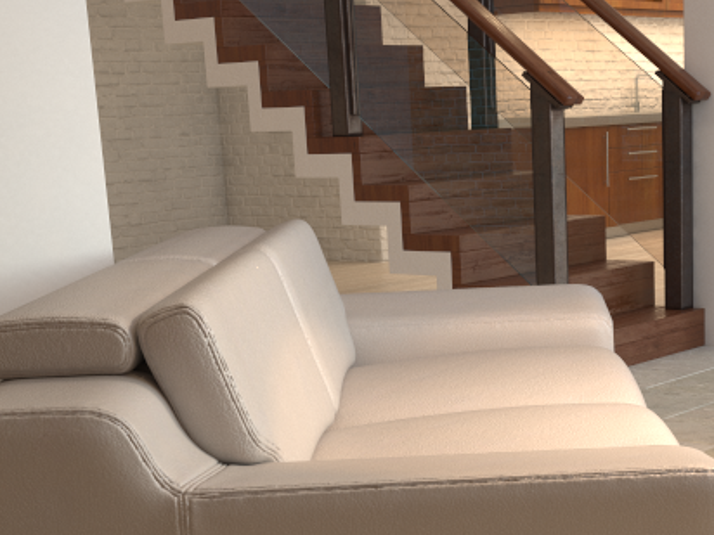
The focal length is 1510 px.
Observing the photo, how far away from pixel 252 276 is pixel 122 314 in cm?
51

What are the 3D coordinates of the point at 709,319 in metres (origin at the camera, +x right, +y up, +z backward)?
(1.49, -0.21, -6.34)

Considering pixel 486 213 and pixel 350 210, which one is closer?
pixel 486 213

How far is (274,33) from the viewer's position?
21.6ft

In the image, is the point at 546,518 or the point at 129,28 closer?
the point at 546,518

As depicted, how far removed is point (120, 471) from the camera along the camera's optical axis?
2.07m

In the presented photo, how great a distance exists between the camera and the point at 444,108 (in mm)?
5995

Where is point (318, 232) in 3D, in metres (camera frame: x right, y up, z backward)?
(-0.27, 0.23, -11.12)

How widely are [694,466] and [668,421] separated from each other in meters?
2.87

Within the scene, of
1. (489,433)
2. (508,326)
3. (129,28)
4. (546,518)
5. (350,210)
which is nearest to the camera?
(546,518)

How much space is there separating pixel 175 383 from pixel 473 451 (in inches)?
23.7

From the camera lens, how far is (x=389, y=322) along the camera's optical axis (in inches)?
157

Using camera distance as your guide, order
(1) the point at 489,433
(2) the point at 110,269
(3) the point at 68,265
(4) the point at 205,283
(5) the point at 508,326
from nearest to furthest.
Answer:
(4) the point at 205,283 < (1) the point at 489,433 < (2) the point at 110,269 < (3) the point at 68,265 < (5) the point at 508,326

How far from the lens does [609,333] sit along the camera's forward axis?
3962 mm

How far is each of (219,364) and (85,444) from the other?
308mm

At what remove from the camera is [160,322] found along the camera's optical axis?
2318 mm

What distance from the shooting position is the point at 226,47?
22.1ft

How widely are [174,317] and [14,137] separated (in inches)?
52.6

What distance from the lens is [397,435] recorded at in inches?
112

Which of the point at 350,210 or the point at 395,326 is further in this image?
the point at 350,210

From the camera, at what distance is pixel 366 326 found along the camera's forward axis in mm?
3997

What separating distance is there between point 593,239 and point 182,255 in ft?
11.9

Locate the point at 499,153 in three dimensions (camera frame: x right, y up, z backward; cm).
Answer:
(54, 42, -583)
